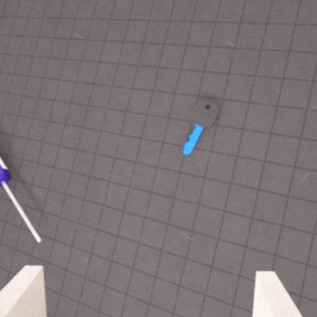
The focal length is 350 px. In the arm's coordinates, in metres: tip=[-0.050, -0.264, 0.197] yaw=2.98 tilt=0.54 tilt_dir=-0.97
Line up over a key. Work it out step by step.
Key: pixel (201, 122)
Going straight down, the gripper lands at: (235, 258)
Gap right in the picture ~ -0.028 m
Gap up in the picture ~ 0.108 m
Picture right, in the arm's axes = (cos(yaw), sin(yaw)) = (cos(2.98), sin(2.98)) = (-0.987, 0.161)
Picture up, in the arm's axes = (-sin(yaw), cos(yaw)) = (-0.161, -0.987)
Move = gap right * picture right + gap up * picture up = -0.028 * (-0.987, 0.161) + 0.108 * (-0.161, -0.987) = (0.010, -0.111) m
Goal = tip + move = (-0.050, -0.264) + (0.010, -0.111) = (-0.040, -0.375) m
Distance to move = sqrt(0.010**2 + (-0.111)**2) = 0.111 m
Lined up to begin with (within 0.02 m)? 0.111 >= 0.02, so no
